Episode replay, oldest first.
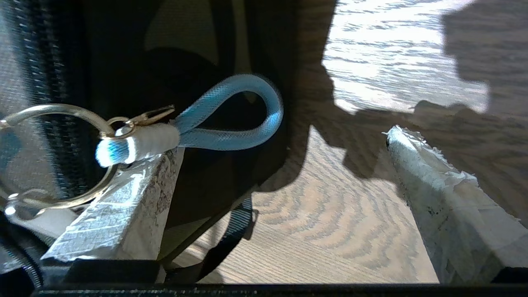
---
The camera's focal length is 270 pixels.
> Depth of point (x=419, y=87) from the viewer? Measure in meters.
0.183 m
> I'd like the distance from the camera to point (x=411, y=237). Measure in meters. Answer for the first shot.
0.223 m
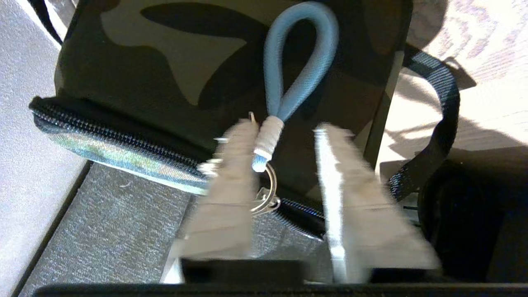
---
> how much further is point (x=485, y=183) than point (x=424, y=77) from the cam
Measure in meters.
0.105 m
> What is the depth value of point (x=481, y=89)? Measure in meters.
0.255 m
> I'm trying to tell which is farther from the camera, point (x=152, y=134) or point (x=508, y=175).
point (x=508, y=175)
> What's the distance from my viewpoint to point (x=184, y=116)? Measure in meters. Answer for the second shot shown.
0.132 m
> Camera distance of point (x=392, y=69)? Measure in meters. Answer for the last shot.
0.182 m
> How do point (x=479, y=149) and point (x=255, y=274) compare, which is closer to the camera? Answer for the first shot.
point (x=479, y=149)
